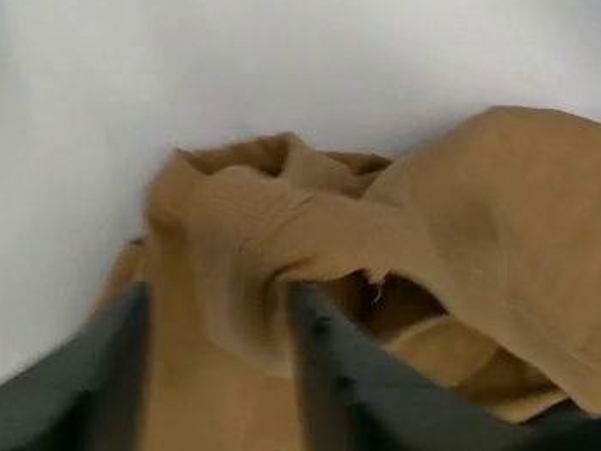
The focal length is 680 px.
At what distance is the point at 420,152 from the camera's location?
0.32 m

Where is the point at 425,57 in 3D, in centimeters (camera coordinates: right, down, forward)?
(6.6, -8.9, 36.3)

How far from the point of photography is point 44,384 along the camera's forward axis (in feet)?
0.29

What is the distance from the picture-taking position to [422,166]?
314mm

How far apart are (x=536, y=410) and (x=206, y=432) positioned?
0.15m

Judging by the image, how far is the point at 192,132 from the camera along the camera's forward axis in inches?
13.35

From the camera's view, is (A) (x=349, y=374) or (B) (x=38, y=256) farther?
(B) (x=38, y=256)

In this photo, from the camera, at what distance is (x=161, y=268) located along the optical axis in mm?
282

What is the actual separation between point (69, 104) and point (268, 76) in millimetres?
103

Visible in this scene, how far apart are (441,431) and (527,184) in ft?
0.91

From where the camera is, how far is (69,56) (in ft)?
1.09

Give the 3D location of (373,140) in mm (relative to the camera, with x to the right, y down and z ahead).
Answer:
(37, -44, 353)

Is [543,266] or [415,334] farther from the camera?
[543,266]

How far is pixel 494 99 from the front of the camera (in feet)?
1.20

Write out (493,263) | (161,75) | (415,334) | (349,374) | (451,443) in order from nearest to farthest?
(451,443), (349,374), (415,334), (493,263), (161,75)

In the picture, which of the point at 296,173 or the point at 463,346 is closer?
the point at 296,173

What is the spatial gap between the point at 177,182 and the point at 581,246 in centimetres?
19.6

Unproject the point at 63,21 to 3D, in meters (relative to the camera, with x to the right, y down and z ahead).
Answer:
(-0.122, -0.105, 0.335)

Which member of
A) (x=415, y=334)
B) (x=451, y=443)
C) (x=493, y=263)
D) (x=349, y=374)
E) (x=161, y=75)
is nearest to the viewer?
(x=451, y=443)

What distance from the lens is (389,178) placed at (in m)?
0.30

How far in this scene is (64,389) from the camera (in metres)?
0.09

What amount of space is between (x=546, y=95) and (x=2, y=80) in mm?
285

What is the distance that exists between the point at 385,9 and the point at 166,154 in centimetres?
14.1
